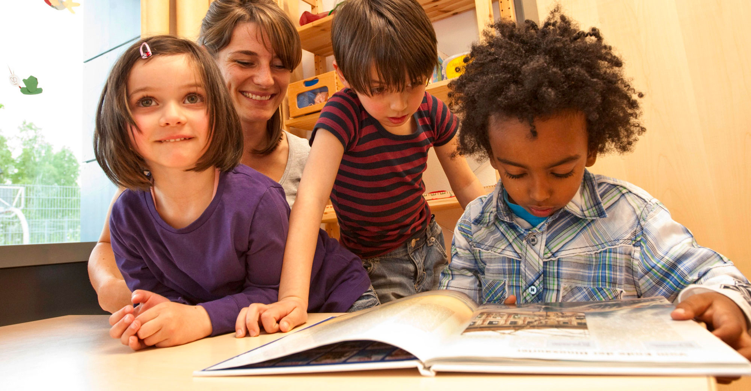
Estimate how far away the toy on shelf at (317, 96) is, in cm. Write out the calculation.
Edge pixels: (288, 102), (343, 85)
Physical size ~ 23.9 cm
Size in the image = sqrt((343 - 288)**2 + (102 - 85)**2) = 58 px
Focal length ~ 470 px
Depth = focal length * physical size / size in the image = 470 * 23.9 / 58 = 193.7 cm
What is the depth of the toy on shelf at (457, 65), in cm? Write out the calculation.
Edge pixels: (468, 52), (445, 78)
Physical size ~ 12.4 cm
Size in the image = sqrt((468 - 445)**2 + (78 - 52)**2) = 35 px
Depth = focal length * physical size / size in the image = 470 * 12.4 / 35 = 166.5 cm
